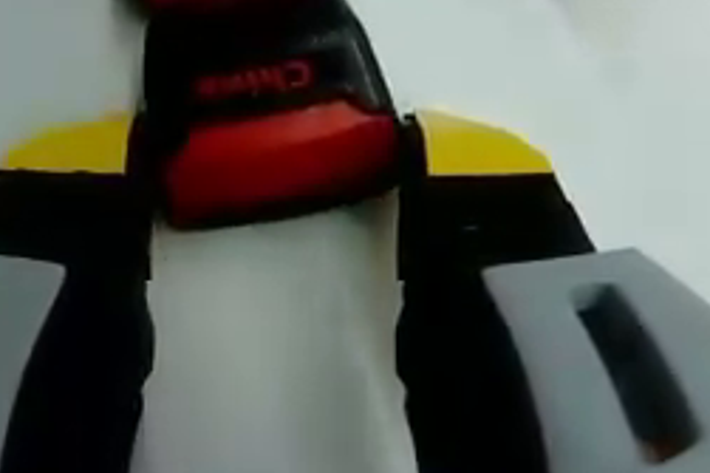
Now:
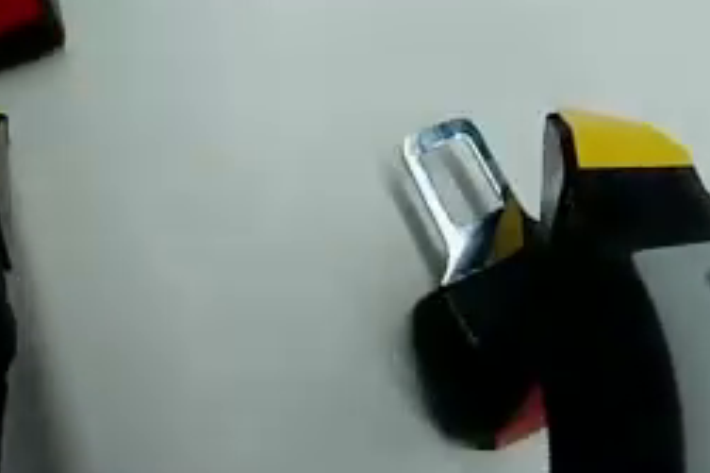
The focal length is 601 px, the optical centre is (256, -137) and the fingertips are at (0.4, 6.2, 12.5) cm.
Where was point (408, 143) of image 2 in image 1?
out of view
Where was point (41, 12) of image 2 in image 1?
[394, 137]
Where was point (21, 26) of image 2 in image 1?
[379, 167]
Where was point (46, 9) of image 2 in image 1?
[395, 126]
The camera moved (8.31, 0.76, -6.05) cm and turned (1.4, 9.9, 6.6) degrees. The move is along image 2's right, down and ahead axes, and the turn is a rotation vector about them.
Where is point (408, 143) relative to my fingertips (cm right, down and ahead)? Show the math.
Match in image 1: out of view, so can't triangulate
Depth by eye ≈ 15.1 cm
Right of the camera ≈ 4.2 cm
Down from the camera ≈ 7.8 cm
From the fingertips = (right, down, depth) - fingertips = (4.2, 7.8, 15.1) - (0.4, 6.2, 12.5) = (3.8, 1.6, 2.6) cm
Between the fingers? no
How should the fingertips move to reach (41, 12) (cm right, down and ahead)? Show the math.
Match in image 1: (394, 137)
Lens distortion: too large to triangulate
Depth by eye ≈ 17.3 cm
Right of the camera ≈ -6.7 cm
Down from the camera ≈ 4.6 cm
From the fingertips = (right, down, depth) - fingertips = (-6.7, 4.6, 17.3) - (0.4, 6.2, 12.5) = (-7.1, -1.6, 4.8) cm
Between the fingers? no
